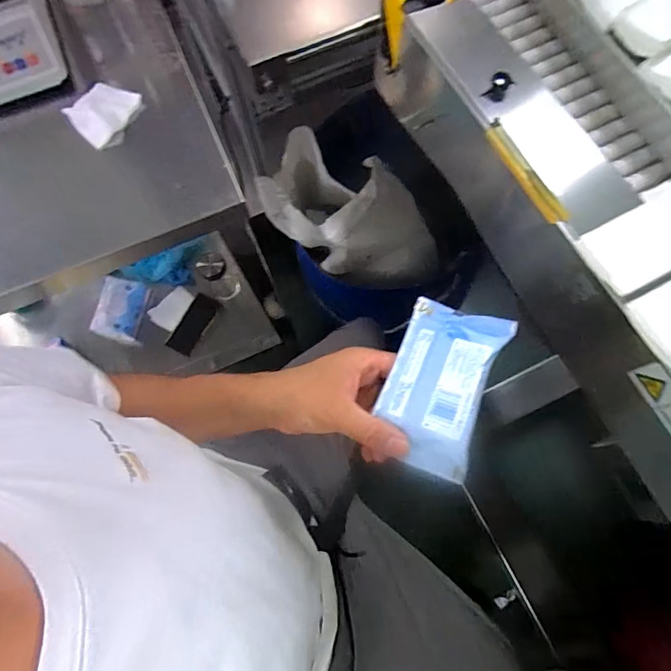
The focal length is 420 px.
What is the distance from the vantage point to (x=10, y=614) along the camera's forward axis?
0.556ft

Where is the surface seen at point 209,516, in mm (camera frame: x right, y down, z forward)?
(-92, 132, 309)

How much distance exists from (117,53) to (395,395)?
0.65 metres

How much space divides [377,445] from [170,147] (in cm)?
44.0

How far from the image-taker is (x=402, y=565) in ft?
1.97

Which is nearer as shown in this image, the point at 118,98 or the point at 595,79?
the point at 118,98

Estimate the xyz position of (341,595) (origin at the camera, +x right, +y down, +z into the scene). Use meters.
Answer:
(0.008, 0.341, 0.555)

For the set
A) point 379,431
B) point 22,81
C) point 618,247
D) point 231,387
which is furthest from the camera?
point 22,81

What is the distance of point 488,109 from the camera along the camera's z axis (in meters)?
0.51

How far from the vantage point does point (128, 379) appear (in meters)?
0.46

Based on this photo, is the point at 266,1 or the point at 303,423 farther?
the point at 266,1

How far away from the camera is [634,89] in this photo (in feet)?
1.91

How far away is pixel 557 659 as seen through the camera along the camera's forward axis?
97.0cm

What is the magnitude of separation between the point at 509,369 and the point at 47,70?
1.12 meters

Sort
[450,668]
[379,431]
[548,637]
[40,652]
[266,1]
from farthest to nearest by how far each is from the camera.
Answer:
[548,637] > [266,1] > [450,668] > [379,431] > [40,652]

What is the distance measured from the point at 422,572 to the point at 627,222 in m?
0.52

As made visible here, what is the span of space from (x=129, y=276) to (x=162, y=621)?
0.98 m

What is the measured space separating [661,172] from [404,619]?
2.230 ft

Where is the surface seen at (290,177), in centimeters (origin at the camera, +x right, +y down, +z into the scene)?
(-11.0, -38.8, 103.8)

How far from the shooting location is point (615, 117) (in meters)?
0.58

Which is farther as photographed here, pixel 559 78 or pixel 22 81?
pixel 559 78

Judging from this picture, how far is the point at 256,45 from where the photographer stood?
0.68 metres

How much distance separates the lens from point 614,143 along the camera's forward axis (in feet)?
1.87
